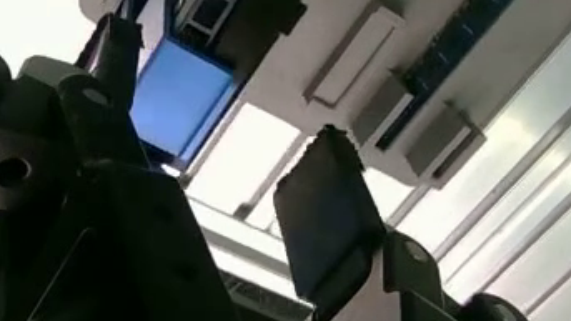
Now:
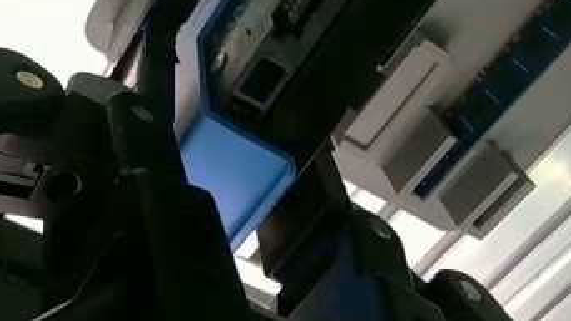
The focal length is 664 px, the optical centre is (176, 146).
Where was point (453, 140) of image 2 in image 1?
[410, 97]
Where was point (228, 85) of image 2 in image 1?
[183, 16]
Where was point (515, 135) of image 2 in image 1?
[470, 95]
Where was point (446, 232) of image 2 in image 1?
[413, 187]
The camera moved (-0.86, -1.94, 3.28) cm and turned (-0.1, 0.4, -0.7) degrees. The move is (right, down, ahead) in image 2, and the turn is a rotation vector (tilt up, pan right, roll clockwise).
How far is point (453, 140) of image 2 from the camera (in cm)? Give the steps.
Match in image 1: (410, 97)
Lens distortion: small
Corrected for the turn = (410, 97) rotated by (0.1, -0.4, 0.7) degrees = (405, 99)
Shift in x = 405 - 453 = -48 px
Pixels from centre = 405 - 176 = 229 px
Depth = (focal length × move right - pixels from centre × move ahead) / shift = (664 × (-0.86) - 229 × 3.28) / (-48) = (-571.04 - 751.12) / (-48) = -1322.16 / (-48) = 27.5 cm
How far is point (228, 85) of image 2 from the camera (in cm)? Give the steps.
Match in image 1: (183, 16)
Lens distortion: small
Corrected for the turn = (183, 16) rotated by (0.1, -0.4, 0.7) degrees = (180, 15)
Shift in y = 15 - 85 = -70 px
Pixels from centre = 15 - 146 = -131 px
Depth = (focal length × move down - pixels from centre × move ahead) / shift = (664 × (-1.94) - (-131) × 3.28) / (-70) = (-1288.16 - (-429.68)) / (-70) = -858.48 / (-70) = 12.3 cm
